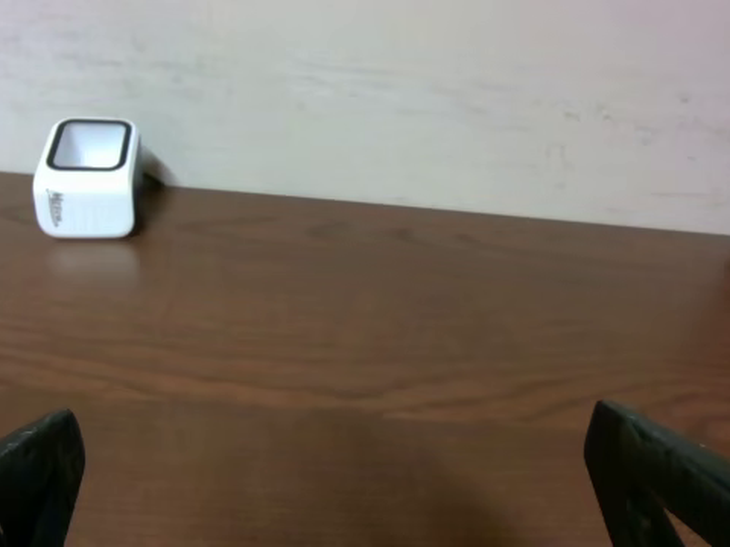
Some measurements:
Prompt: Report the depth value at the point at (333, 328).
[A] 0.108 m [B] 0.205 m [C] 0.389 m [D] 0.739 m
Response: [C] 0.389 m

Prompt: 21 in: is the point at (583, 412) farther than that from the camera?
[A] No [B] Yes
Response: [A] No

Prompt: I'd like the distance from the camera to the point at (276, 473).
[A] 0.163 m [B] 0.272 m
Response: [B] 0.272 m

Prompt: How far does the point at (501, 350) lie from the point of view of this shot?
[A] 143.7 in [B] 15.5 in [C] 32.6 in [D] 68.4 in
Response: [B] 15.5 in

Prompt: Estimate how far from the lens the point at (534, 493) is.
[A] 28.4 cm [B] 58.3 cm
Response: [A] 28.4 cm

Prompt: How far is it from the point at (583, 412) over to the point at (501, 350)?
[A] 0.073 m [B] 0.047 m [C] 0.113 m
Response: [A] 0.073 m

